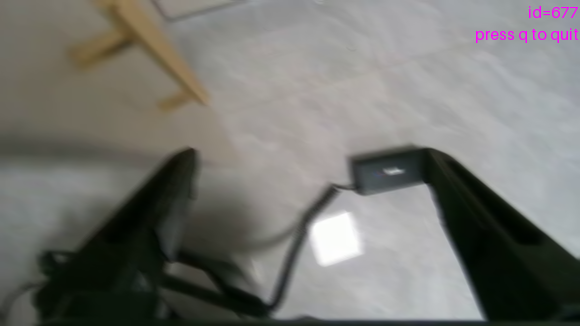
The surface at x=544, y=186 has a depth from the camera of 87.2 cm.
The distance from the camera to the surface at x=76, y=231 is 78.3 cm.
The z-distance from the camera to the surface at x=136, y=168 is 79.7 cm.
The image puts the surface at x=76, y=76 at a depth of 78.2 cm.
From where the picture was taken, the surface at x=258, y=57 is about 83.2 cm away.
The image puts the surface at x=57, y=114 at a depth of 78.2 cm.
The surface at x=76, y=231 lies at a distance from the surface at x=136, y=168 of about 22.6 cm.
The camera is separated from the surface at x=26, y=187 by 77.7 cm.
